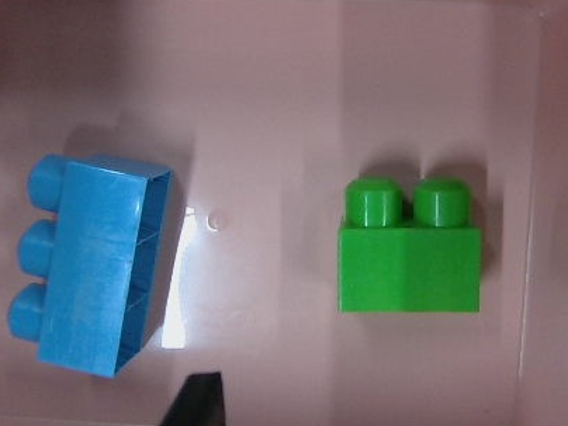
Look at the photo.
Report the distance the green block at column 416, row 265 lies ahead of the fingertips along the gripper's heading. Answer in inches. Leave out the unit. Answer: 5.0
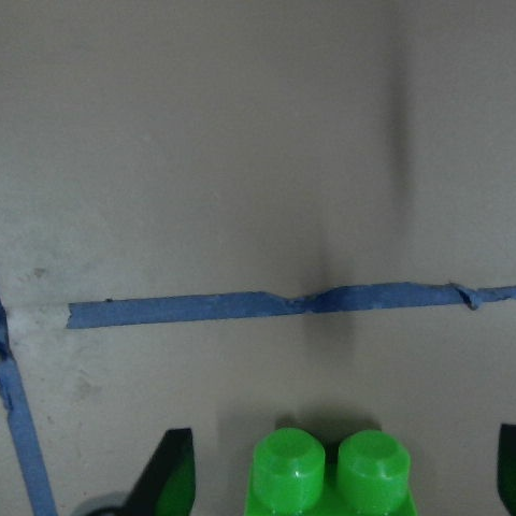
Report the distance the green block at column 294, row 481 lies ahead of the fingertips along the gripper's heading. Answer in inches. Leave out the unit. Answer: 0.5
